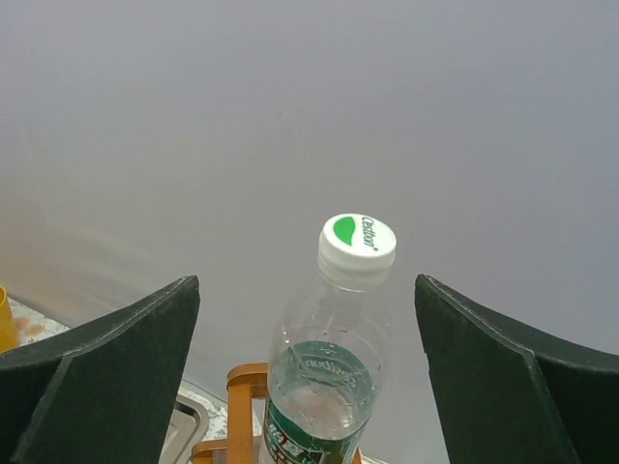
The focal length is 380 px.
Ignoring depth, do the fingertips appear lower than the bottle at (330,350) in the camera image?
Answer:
no
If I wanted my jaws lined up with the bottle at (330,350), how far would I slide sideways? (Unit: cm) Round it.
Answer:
right: 1
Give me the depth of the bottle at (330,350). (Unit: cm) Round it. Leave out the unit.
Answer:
19
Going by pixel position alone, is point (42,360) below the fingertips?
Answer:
yes
